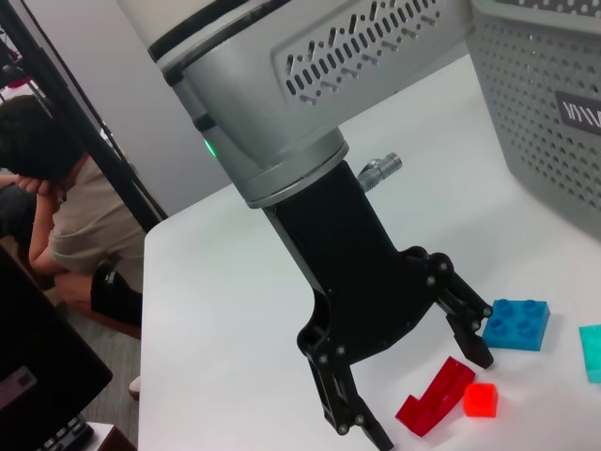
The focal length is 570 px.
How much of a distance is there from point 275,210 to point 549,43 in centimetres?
18.0

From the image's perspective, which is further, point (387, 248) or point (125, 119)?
point (125, 119)

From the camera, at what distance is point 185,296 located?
55.1 centimetres

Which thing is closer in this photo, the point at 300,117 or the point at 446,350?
the point at 300,117

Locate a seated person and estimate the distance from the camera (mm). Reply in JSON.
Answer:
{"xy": [66, 216], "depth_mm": 1358}

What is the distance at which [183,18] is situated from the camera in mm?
202

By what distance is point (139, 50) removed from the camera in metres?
0.762

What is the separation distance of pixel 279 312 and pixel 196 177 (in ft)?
1.465

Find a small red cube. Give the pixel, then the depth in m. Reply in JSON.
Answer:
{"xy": [479, 399], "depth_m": 0.310}

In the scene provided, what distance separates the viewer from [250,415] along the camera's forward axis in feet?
1.265

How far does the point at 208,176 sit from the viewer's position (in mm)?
861

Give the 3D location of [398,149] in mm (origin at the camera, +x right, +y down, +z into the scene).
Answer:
(97, -83, 599)

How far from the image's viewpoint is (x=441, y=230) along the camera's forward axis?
17.90 inches

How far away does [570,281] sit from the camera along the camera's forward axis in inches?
14.04

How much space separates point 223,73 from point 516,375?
23.1 cm

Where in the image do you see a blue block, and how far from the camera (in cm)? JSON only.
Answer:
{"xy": [516, 324], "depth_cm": 33.5}

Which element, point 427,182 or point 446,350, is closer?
point 446,350

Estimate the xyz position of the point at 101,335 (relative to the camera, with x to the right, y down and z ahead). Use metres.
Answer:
(-0.747, 0.393, 2.094)

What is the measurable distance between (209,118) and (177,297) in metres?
0.361

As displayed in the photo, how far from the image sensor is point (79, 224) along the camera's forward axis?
1356 mm
